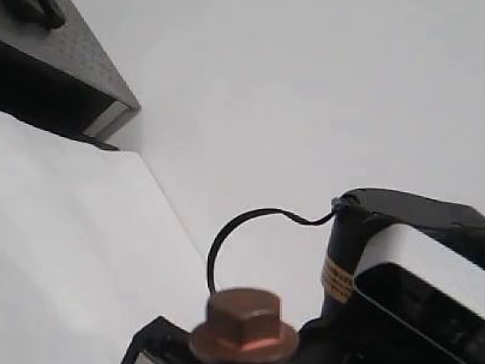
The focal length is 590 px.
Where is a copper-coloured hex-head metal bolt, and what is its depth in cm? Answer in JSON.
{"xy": [243, 332], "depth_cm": 9.9}
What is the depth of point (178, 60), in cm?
90.0
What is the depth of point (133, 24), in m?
0.926
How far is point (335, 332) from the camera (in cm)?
26.5
